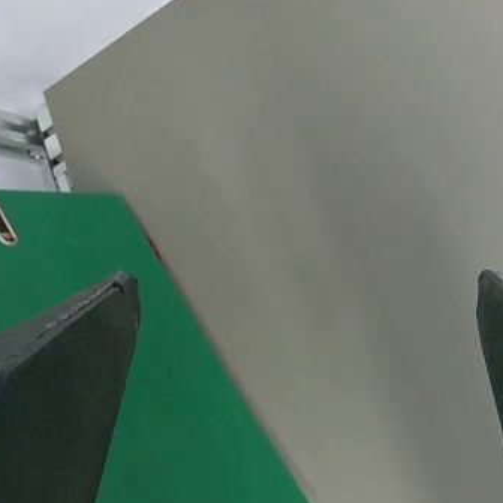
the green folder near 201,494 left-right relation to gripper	Left
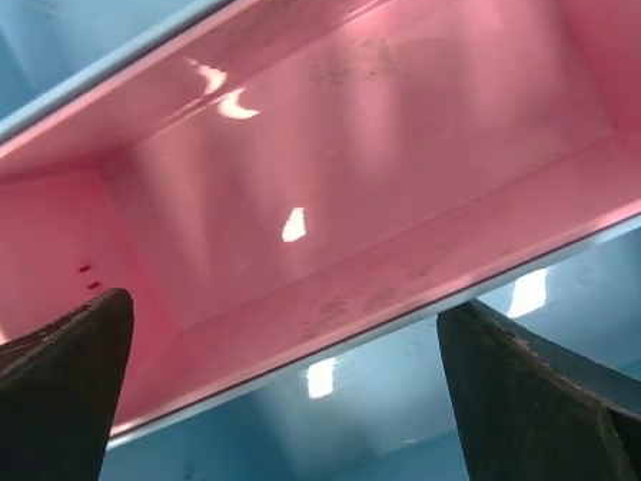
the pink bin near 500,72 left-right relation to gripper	Right
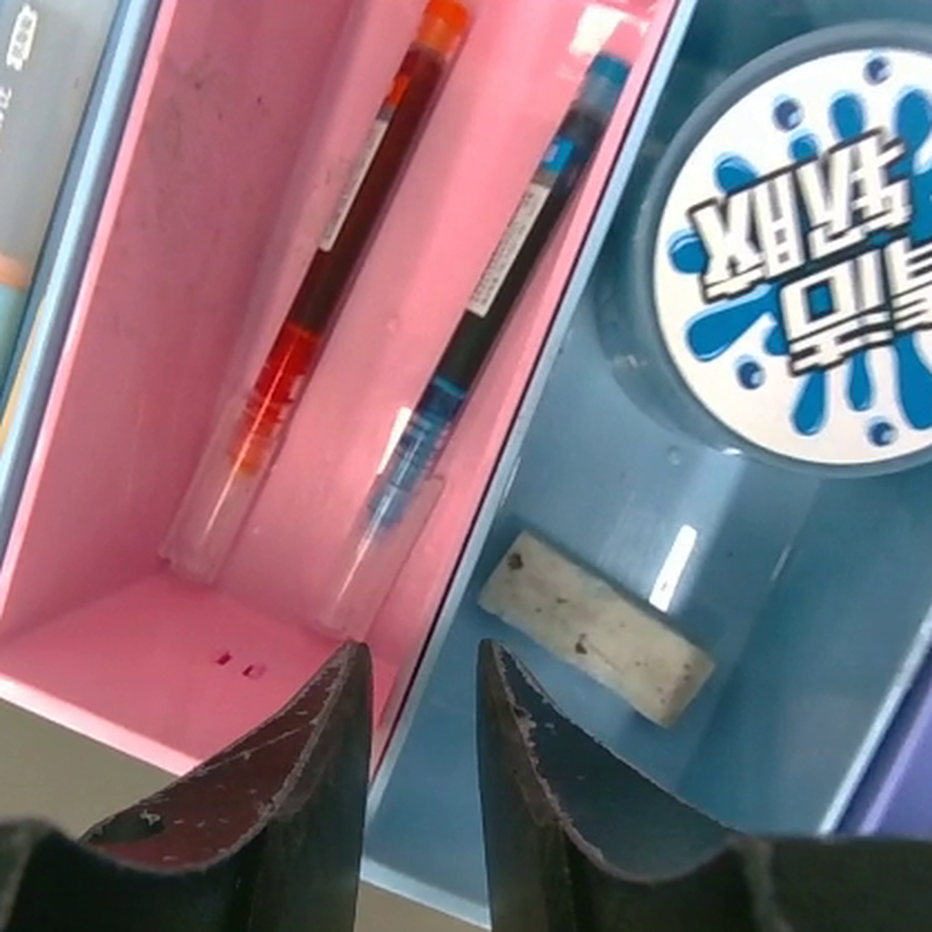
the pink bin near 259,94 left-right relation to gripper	Left
